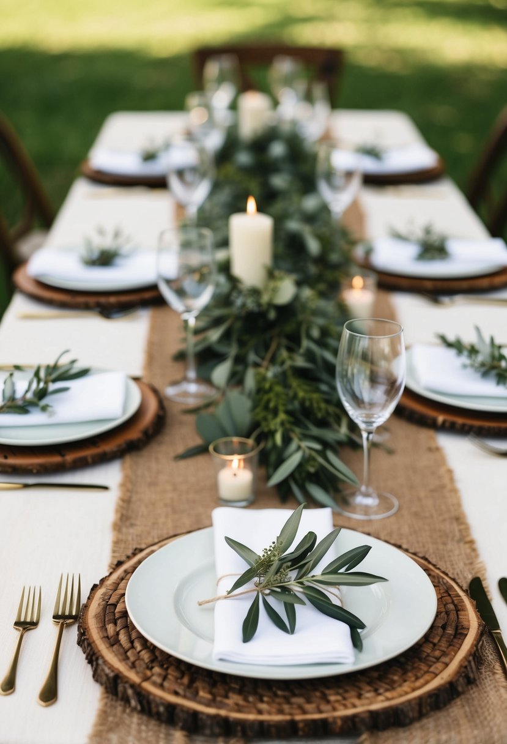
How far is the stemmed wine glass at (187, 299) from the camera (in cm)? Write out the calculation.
Edges: (185, 227), (185, 404)
Real size ≈ 27.8 cm
Size in the image = 404 − 227 = 177 px
Focal length ≈ 900 px
Distance = focal length × real size ÷ size in the image = 900 × 27.8 ÷ 177 = 141.4 cm
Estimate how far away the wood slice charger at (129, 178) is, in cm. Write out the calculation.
Edges: (80, 169), (166, 186)
Real size ≈ 25.5 cm
Size in the image = √((166 − 80)² + (186 − 169)²) = 88 px
Distance = focal length × real size ÷ size in the image = 900 × 25.5 ÷ 88 = 260.8 cm
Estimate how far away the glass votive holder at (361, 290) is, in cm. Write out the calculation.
Edges: (358, 268), (358, 318)
Real size ≈ 9.2 cm
Size in the image = 318 − 268 = 50 px
Distance = focal length × real size ÷ size in the image = 900 × 9.2 ÷ 50 = 165.6 cm
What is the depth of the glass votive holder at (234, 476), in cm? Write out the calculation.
Edges: (233, 436), (233, 506)
Real size ≈ 8.7 cm
Size in the image = 506 − 436 = 70 px
Distance = focal length × real size ÷ size in the image = 900 × 8.7 ÷ 70 = 111.9 cm
